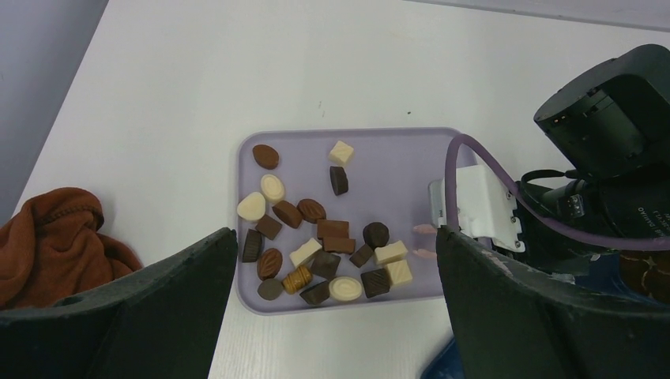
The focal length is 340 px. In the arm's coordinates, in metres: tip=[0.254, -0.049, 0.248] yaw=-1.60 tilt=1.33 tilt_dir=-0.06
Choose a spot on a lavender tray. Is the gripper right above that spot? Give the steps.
Lavender tray: at (397, 163)
Spot straight below the gripper: (317, 301)
Offset right in the image ≈ 0.101 m
Offset up in the image ≈ 0.174 m
Image right, in the arm's axes = (cos(yaw), sin(yaw)) = (cos(-1.60), sin(-1.60)) = (-0.029, -1.000)
Image up, in the arm's axes = (-sin(yaw), cos(yaw)) = (1.000, -0.029)
Move = offset right × image right + offset up × image up = 0.101 × (-0.029, -1.000) + 0.174 × (1.000, -0.029) = (0.171, -0.106) m
Target = tip + move = (0.254, -0.049) + (0.171, -0.106) = (0.425, -0.155) m
Distance to move = √(0.171² + (-0.106)²) = 0.201 m
Lined up (within 0.02 m)? 0.201 ≥ 0.02, so no
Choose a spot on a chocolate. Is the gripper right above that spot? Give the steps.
Chocolate: at (338, 175)
Spot straight below the gripper: (317, 301)
Offset right in the image ≈ 0.023 m
Offset up in the image ≈ 0.145 m
Image right, in the arm's axes = (cos(yaw), sin(yaw)) = (cos(-1.60), sin(-1.60)) = (-0.029, -1.000)
Image up, in the arm's axes = (-sin(yaw), cos(yaw)) = (1.000, -0.029)
Move = offset right × image right + offset up × image up = 0.023 × (-0.029, -1.000) + 0.145 × (1.000, -0.029) = (0.144, -0.027) m
Target = tip + move = (0.254, -0.049) + (0.144, -0.027) = (0.398, -0.076) m
Distance to move = √(0.144² + (-0.027)²) = 0.147 m
Lined up (within 0.02 m)? 0.147 ≥ 0.02, so no
